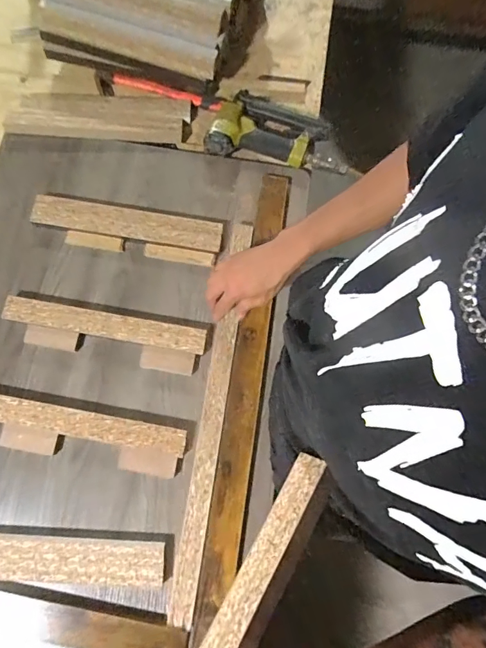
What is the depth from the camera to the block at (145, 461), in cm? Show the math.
Opposite edges: (118, 455), (179, 468)
Real size parallel to the image plane ≈ 8.9 cm
Size in pixels = √((179 − 118)² + (468 − 455)²) = 62 px
Focal length ≈ 410 px
Depth = focal length × real size / size in pixels = 410 × 8.9 / 62 = 58.9 cm
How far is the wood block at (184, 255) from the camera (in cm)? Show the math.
Opposite edges: (143, 250), (215, 260)
Real size parallel to the image plane ≈ 12.0 cm
Size in pixels = √((215 − 143)² + (260 − 250)²) = 73 px
Depth = focal length × real size / size in pixels = 410 × 12.0 / 73 = 67.4 cm
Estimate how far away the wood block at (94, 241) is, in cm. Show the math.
Opposite edges: (65, 237), (124, 245)
Real size parallel to the image plane ≈ 10.0 cm
Size in pixels = √((124 − 65)² + (245 − 237)²) = 60 px
Depth = focal length × real size / size in pixels = 410 × 10.0 / 60 = 68.3 cm
